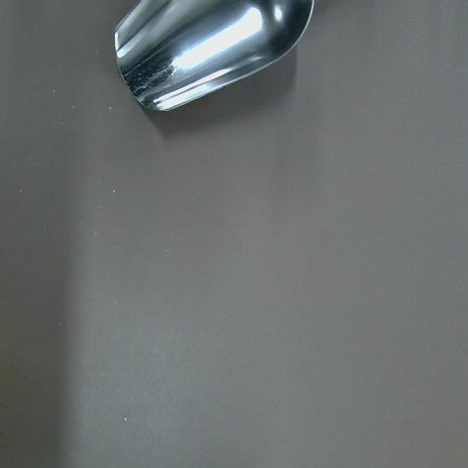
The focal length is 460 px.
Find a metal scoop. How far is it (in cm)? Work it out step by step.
Location: (181, 50)
Edges: (117, 55), (282, 55)
Span in pixels = 282 - 117 = 165 px
True span ≈ 12.0 cm
Depth = focal length * true span / span in pixels = 460 * 12.0 / 165 = 33.5 cm
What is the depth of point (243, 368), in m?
0.37
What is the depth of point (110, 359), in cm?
36.4
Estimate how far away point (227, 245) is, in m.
0.36
